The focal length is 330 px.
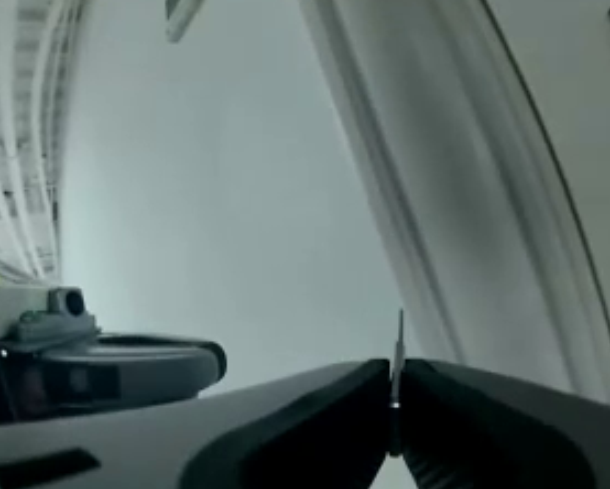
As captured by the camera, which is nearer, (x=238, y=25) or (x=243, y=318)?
(x=238, y=25)

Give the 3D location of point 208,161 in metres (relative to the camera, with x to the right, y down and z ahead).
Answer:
(-0.126, -0.102, 0.426)

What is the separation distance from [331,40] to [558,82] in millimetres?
179

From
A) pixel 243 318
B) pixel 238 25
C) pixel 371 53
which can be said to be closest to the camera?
pixel 371 53

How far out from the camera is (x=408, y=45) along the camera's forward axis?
20.0 cm

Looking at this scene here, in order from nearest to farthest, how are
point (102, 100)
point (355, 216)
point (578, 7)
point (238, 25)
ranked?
1. point (578, 7)
2. point (355, 216)
3. point (238, 25)
4. point (102, 100)

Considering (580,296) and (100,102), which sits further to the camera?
(100,102)

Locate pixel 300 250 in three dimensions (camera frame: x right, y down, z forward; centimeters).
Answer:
(-0.4, 0.5, 32.3)

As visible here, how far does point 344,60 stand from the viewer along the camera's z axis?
0.780 feet

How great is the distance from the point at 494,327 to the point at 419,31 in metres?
0.214

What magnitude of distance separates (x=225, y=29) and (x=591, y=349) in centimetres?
46.9

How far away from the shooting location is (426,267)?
0.737 ft

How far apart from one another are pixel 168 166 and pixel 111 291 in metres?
0.730

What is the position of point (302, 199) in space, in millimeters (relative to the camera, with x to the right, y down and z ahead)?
(-3, -41, 306)

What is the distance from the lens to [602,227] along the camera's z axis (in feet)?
0.470

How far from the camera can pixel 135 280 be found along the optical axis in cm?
79.7

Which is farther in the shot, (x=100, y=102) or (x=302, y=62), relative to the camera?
(x=100, y=102)

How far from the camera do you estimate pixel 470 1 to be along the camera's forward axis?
0.553ft

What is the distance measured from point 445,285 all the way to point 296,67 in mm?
227

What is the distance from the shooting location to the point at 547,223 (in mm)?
166

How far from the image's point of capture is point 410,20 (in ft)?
0.641

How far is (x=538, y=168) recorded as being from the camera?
16.4 centimetres

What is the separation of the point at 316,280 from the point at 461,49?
23.1 cm
